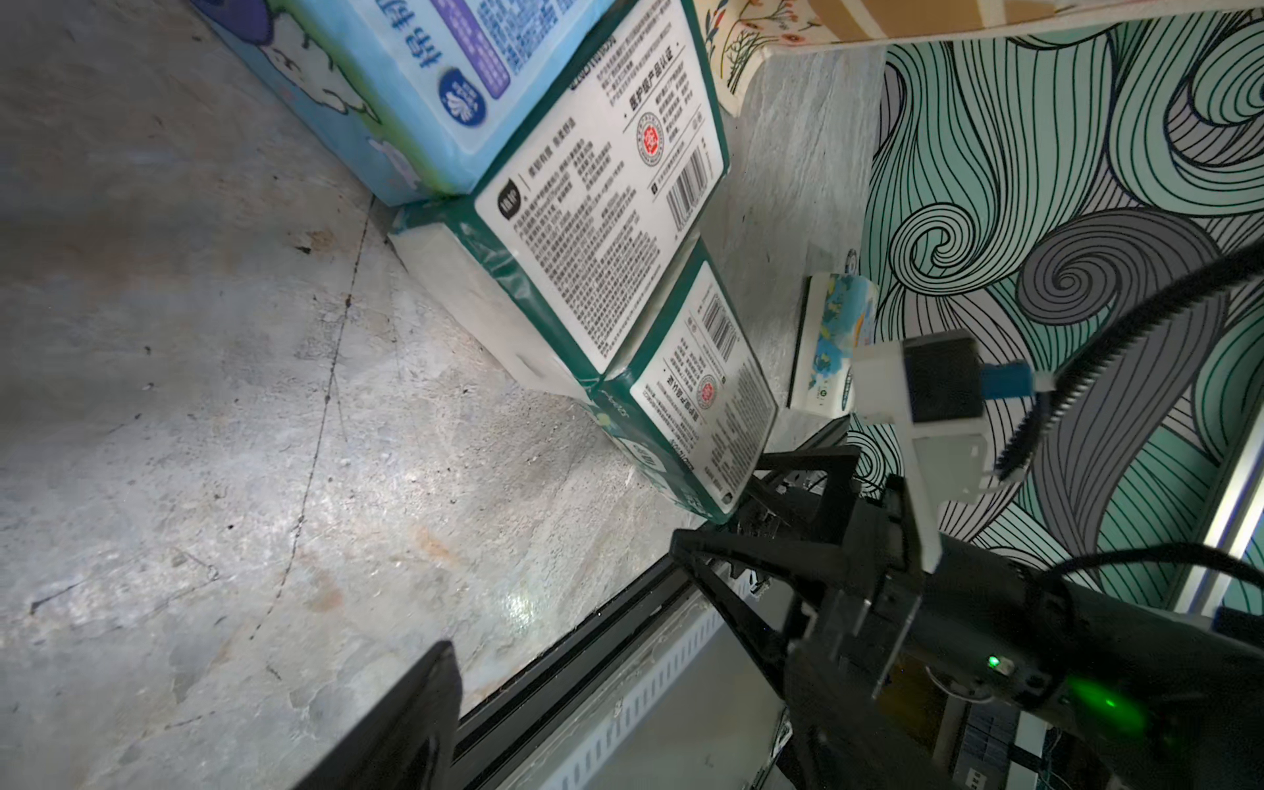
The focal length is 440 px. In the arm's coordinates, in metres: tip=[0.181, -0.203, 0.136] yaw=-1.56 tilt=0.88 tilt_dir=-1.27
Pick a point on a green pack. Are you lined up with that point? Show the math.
Green pack: at (542, 259)
Where the gripper would land if lowered vertically: (379, 483)
Error right in the picture: about 0.039 m
Error up in the picture: about 0.080 m
Picture right, in the arm's axes = (cos(yaw), sin(yaw)) = (cos(-1.56), sin(-1.56)) = (0.011, -1.000)
Picture up, in the arm's axes = (-sin(yaw), cos(yaw)) = (1.000, 0.011)
Move = error right * picture right + error up * picture up = 0.039 * (0.011, -1.000) + 0.080 * (1.000, 0.011) = (0.080, -0.038) m
Target = tip + move = (0.181, -0.203) + (0.080, -0.038) = (0.261, -0.241) m
Distance to move = sqrt(0.080^2 + (-0.038)^2) = 0.089 m
Lined up (within 0.02 m)? 0.089 >= 0.02, so no
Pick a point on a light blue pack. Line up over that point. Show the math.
Light blue pack: at (415, 83)
Where the gripper would land if lowered vertically: (379, 483)
Error right in the picture: about 0.001 m
Error up in the picture: about 0.118 m
Picture right, in the arm's axes = (cos(yaw), sin(yaw)) = (cos(-1.56), sin(-1.56)) = (0.011, -1.000)
Picture up, in the arm's axes = (-sin(yaw), cos(yaw)) = (1.000, 0.011)
Move = error right * picture right + error up * picture up = 0.001 * (0.011, -1.000) + 0.118 * (1.000, 0.011) = (0.118, 0.000) m
Target = tip + move = (0.181, -0.203) + (0.118, 0.000) = (0.299, -0.203) m
Distance to move = sqrt(0.118^2 + 0.000^2) = 0.118 m
Lined up before moving (within 0.02 m)? 0.118 >= 0.02, so no
